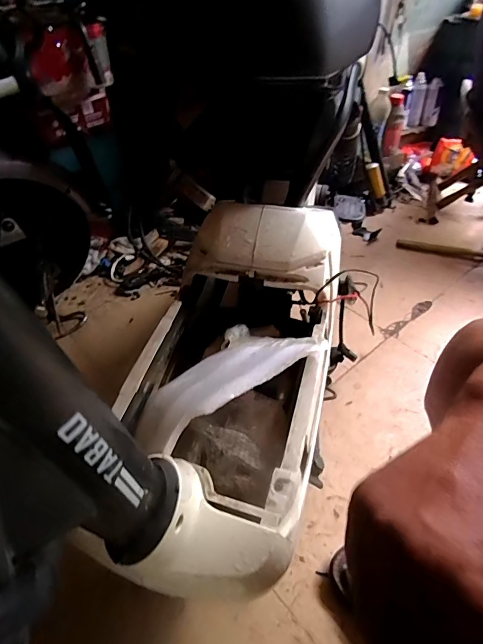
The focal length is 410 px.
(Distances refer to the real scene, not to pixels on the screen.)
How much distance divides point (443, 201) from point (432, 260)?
16.01 inches

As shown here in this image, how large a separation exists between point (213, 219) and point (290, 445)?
14.44 inches

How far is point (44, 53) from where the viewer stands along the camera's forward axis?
35.74 inches

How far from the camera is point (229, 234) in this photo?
2.054ft

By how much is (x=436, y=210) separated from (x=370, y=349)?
71.4cm

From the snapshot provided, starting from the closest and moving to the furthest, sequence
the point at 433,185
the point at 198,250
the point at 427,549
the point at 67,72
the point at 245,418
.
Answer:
the point at 427,549 < the point at 245,418 < the point at 198,250 < the point at 67,72 < the point at 433,185

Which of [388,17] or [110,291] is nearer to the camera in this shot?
[110,291]

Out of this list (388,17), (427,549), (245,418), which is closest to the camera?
(427,549)

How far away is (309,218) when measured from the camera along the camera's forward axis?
64.1 cm

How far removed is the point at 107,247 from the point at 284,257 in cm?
65.4

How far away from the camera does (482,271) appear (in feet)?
3.846

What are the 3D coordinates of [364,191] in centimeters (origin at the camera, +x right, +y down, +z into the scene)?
(43.8, -46.4, 146.0)

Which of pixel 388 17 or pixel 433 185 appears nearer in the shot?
pixel 388 17

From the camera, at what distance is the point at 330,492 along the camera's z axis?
29.38 inches

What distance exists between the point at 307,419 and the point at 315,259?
24.3 centimetres

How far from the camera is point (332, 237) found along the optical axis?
64.5 centimetres

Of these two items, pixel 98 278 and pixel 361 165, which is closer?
pixel 98 278

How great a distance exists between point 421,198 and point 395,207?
13.7 cm

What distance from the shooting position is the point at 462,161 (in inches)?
61.42

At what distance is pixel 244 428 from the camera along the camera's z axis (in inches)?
21.73

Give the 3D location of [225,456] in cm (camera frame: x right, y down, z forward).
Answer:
(-1.9, 16.4, 50.0)

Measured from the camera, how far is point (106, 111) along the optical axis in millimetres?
1119

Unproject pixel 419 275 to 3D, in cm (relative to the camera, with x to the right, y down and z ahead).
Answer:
(50.5, -13.1, 116.2)
